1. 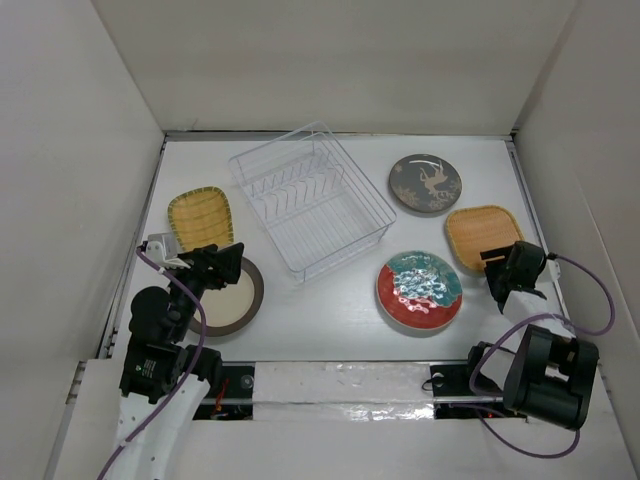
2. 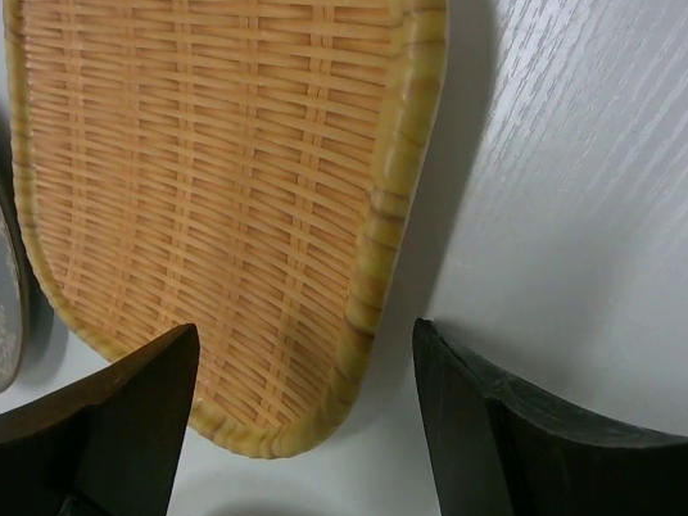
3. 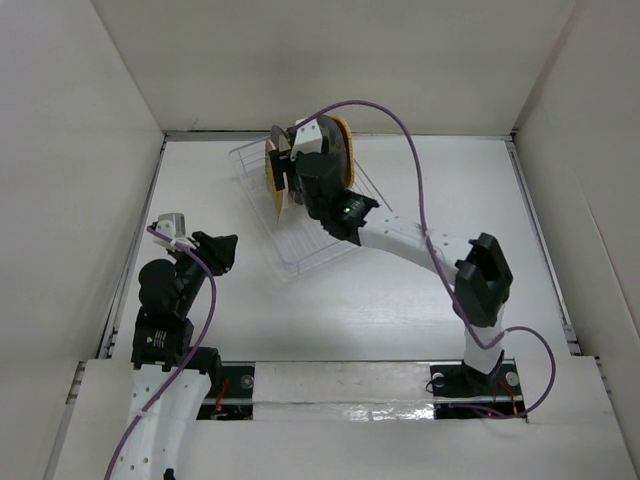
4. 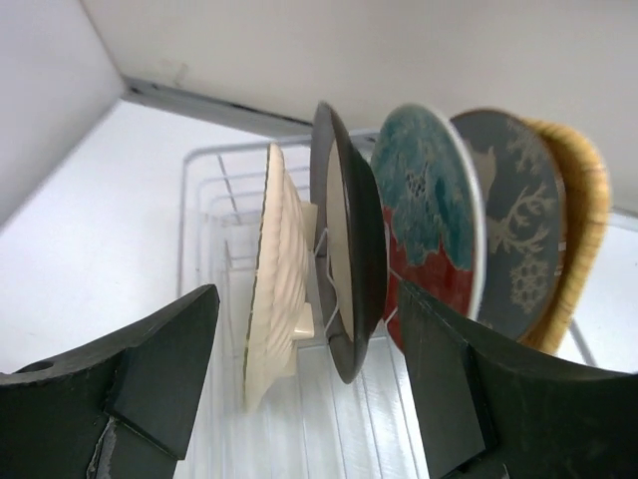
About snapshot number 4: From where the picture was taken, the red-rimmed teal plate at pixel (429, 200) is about 32.1 cm away.
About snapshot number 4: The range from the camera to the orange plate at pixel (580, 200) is 24.0 cm.
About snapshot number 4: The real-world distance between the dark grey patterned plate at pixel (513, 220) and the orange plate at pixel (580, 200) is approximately 5.3 cm.
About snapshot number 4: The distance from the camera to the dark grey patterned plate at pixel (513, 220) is 28.9 cm.
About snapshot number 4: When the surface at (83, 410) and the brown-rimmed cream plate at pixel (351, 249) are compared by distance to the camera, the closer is the surface at (83, 410).
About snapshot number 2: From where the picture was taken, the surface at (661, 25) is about 11.1 cm away.
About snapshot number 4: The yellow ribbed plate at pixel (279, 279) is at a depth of 19.8 cm.
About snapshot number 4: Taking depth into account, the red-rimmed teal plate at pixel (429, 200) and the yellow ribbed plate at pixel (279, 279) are 17.2 cm apart.
